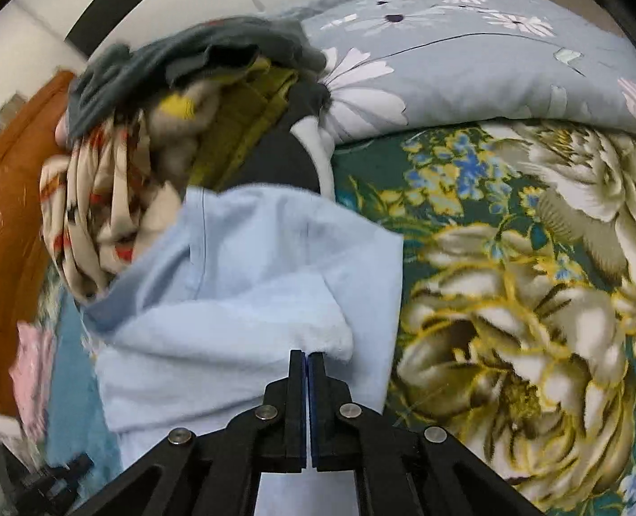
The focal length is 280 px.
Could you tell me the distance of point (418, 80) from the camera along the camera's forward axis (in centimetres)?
20.9

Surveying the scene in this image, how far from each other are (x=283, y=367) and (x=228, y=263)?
7.8 cm

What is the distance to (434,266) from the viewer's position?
18.0cm

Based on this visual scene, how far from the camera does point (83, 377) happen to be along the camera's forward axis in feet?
1.015

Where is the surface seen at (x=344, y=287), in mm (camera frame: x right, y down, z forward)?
(16, 18, 168)

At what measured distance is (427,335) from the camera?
0.162 meters

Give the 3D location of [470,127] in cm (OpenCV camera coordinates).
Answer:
(14.9, -13.1, 21.7)

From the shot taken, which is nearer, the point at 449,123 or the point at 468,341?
the point at 468,341

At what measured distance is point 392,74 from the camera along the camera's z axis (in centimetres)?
21.9

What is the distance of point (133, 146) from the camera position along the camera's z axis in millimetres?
172

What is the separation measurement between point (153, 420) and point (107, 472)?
0.714 ft

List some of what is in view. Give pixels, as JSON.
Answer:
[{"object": "pink cloth", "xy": [34, 368]}, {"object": "green floral sheet", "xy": [526, 292]}, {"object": "light blue shirt", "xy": [235, 292]}, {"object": "grey-blue daisy-print duvet", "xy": [481, 69]}]

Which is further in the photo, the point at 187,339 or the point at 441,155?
the point at 441,155

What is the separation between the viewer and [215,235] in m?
0.174

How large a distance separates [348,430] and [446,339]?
11.5 cm

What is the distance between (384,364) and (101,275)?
23.0 centimetres

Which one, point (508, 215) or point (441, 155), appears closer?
point (508, 215)

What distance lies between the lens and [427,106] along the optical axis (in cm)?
21.2
